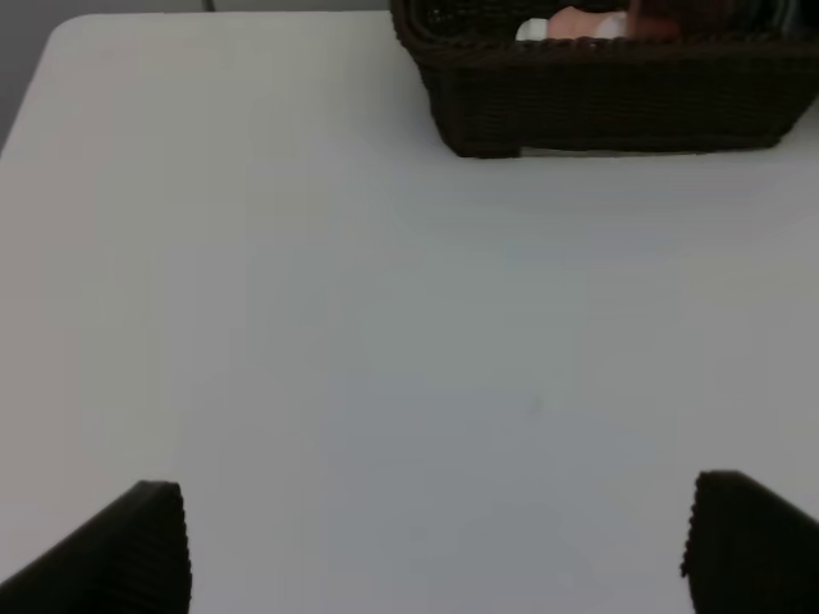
**Question:** For the TCP to reach the dark brown basket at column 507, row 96, what translation is needed in the TCP frame (mm)? Leave out the unit. Use signs: + is right and down and forward.
**Answer:** (56, -10, 394)

